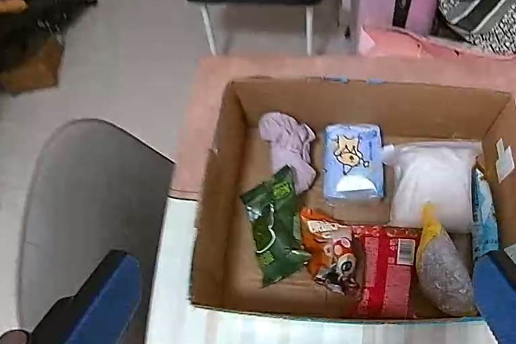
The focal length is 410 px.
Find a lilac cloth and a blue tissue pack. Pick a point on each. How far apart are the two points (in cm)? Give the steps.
Lilac cloth: at (288, 140), depth ≈ 48.6 cm
Blue tissue pack: at (353, 164), depth ≈ 49.1 cm
Difference in the image plane ≈ 8.3 cm
Depth difference = 49.1 - 48.6 = 0.5 cm
Distance = √(difference in the image plane² + depth difference²) = √(8.3² + 0.5²) = 8.3 cm
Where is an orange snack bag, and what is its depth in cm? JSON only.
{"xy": [330, 258], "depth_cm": 42.2}
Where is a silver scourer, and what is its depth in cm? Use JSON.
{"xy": [444, 268], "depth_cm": 39.4}
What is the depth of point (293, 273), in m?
0.45
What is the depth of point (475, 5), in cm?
110.1
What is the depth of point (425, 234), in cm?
40.5
